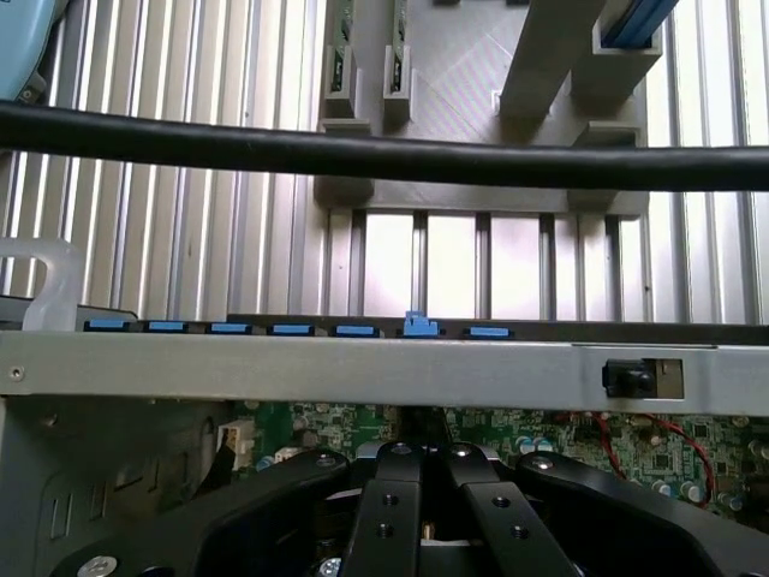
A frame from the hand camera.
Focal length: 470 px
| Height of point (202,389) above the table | 7 in |
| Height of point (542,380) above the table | 7 in |
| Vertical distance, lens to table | 11 in |
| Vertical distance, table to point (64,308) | 5 in |
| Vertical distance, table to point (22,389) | 7 in |
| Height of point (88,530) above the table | 5 in |
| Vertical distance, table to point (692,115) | 0 in |
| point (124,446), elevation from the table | 4 in |
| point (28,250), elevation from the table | 5 in |
